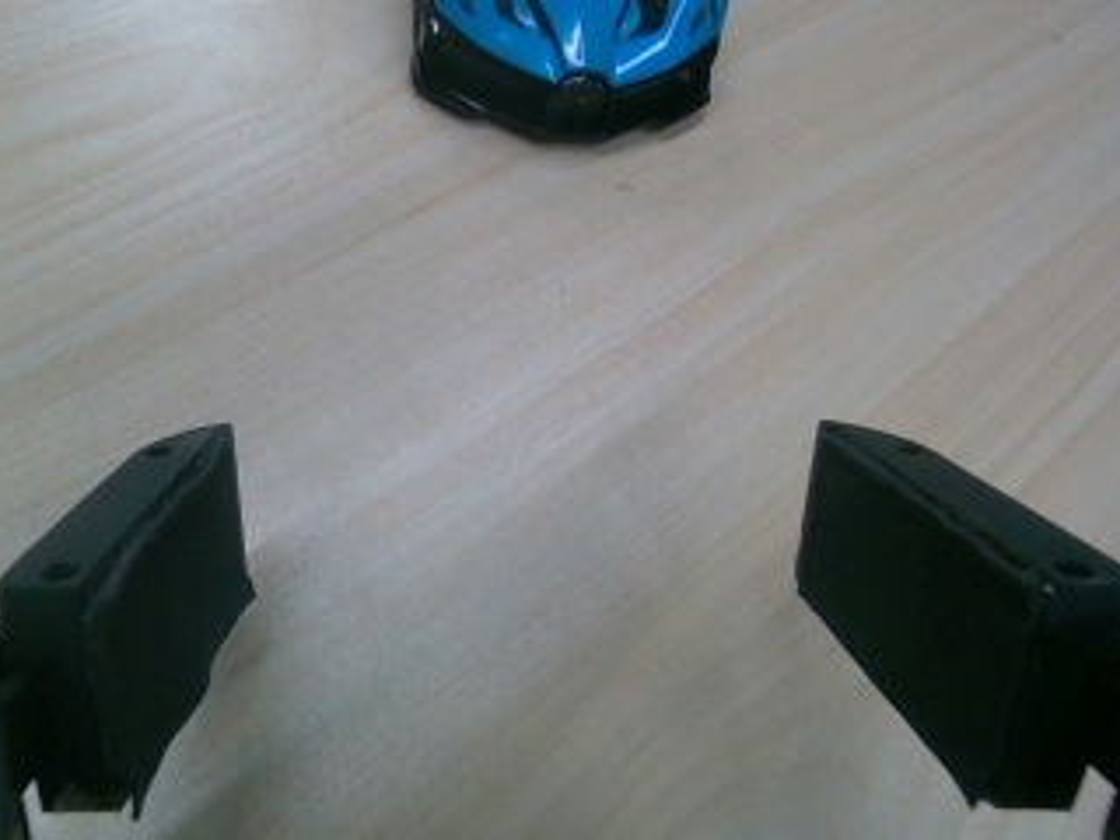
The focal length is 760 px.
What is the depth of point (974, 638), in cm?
6.8
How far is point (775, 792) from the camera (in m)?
0.11
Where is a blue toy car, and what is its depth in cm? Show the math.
Position in the image: (575, 68)
Edge pixels: (414, 70), (708, 70)
Size in the image = 708 − 414 = 294 px
Physical size ≈ 6.4 cm
Depth = focal length × physical size ÷ size in the image = 760 × 6.4 ÷ 294 = 16.5 cm
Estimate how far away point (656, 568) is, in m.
0.13
